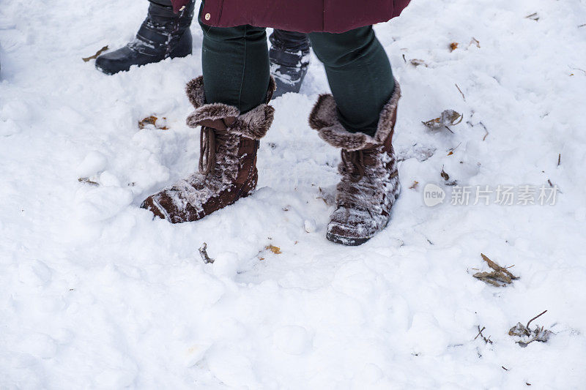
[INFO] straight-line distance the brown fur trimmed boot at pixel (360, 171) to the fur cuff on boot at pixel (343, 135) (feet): 0.3
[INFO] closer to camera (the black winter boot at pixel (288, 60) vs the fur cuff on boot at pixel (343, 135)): fur cuff on boot
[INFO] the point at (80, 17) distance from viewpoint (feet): 6.3
